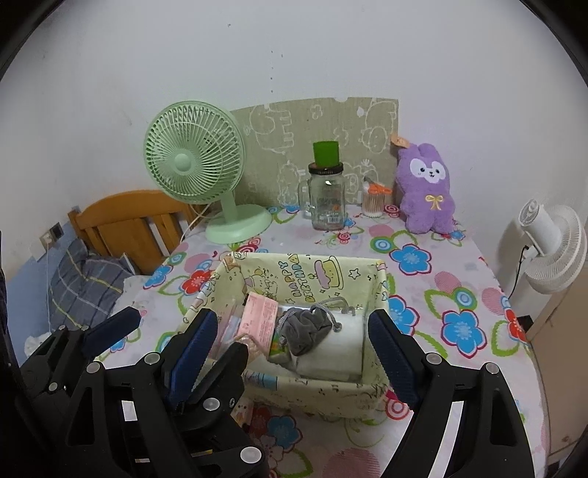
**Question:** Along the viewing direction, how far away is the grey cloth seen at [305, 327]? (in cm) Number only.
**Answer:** 21.3

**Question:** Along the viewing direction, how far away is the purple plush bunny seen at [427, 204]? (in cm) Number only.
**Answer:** 40.4

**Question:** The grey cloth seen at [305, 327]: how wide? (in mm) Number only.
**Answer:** 50

